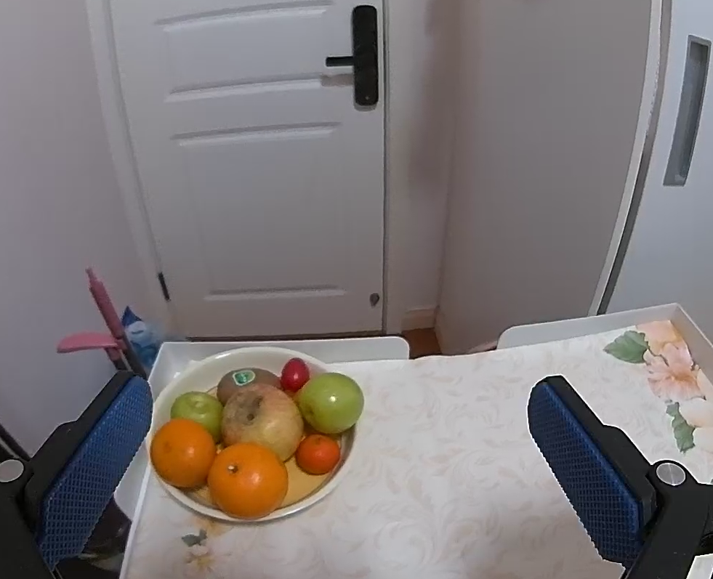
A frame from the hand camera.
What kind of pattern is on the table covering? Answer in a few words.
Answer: Flowers and leaves
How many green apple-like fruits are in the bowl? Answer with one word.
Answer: Two
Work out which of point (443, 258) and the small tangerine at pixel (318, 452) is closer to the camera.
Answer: That's the small tangerine at pixel (318, 452).
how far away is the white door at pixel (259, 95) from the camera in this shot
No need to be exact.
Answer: Estimated at 110 cm.
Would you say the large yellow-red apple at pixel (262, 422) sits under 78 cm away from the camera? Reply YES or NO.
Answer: YES
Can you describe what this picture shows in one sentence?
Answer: A bowl of assorted fruit sits on a table with a floral cover, between two blue-padded gripper fingers, with a closed white door behind it.
